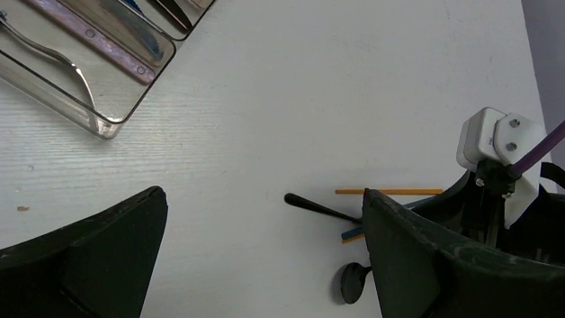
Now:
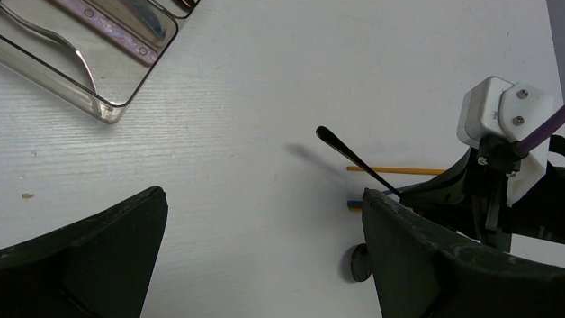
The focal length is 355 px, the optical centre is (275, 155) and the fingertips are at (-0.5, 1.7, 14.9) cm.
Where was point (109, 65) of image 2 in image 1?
[107, 83]
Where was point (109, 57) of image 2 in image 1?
[108, 75]
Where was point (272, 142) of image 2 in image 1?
[264, 160]
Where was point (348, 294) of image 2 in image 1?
[338, 314]
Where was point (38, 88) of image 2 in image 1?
[37, 104]
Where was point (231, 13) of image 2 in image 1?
[227, 36]
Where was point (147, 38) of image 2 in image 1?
[145, 58]
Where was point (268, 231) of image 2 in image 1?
[260, 249]
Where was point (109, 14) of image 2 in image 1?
[109, 35]
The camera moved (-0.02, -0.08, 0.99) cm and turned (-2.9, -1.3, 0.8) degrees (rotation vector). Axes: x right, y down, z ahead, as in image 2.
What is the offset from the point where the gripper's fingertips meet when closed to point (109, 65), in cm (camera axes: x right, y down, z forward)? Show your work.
In image 1: (107, 83)
Lens distortion: small
Without the rotation = (107, 83) rotated by (2.9, 1.3, -0.8) degrees = (114, 67)
Shift in x = 114 - 109 = 5 px, too small to triangulate
Depth by eye ~ 27.8 cm
Right of the camera ~ -13.2 cm
Down from the camera ~ -7.1 cm
Offset = (right, down, depth) - fingertips = (-13.2, -7.1, 27.8) - (-0.5, 1.7, 14.9) = (-12.7, -8.8, 12.9) cm
Would closing now pinch that exact spot? no
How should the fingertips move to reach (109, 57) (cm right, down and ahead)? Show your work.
In image 1: (108, 75)
Lens distortion: small
Without the rotation = (108, 75) rotated by (2.9, 1.3, -0.8) degrees = (114, 59)
Shift in x = 114 - 109 = 5 px, too small to triangulate
Depth by eye ~ 27.9 cm
Right of the camera ~ -13.2 cm
Down from the camera ~ -7.8 cm
Offset = (right, down, depth) - fingertips = (-13.2, -7.8, 27.9) - (-0.5, 1.7, 14.9) = (-12.7, -9.5, 13.0) cm
Would closing now pinch that exact spot? no
